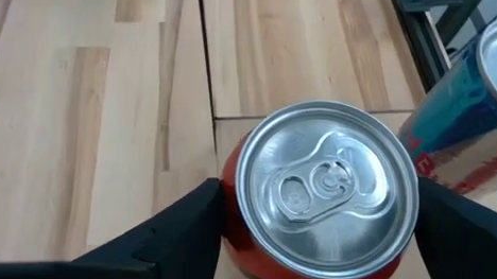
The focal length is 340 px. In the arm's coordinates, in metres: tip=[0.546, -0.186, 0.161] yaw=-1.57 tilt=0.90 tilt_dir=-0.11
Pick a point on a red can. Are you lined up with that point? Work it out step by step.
Red can: pixel (318, 199)
Going straight down, the gripper lands at: (322, 190)
Error right in the picture ≈ -0.004 m
Error up in the picture ≈ -0.008 m
Picture right, in the arm's axes = (cos(yaw), sin(yaw)) = (cos(-1.57), sin(-1.57)) = (0.001, -1.000)
Picture up, in the arm's axes = (-sin(yaw), cos(yaw)) = (1.000, 0.001)
Move = error right × picture right + error up × picture up = -0.004 × (0.001, -1.000) + (-0.008) × (1.000, 0.001) = (-0.008, 0.004) m
Target = tip + move = (0.546, -0.186) + (-0.008, 0.004) = (0.538, -0.182) m
Distance to move = √((-0.008)² + 0.004²) = 0.009 m
Lined up (within 0.02 m)? 0.009 < 0.02, so yes
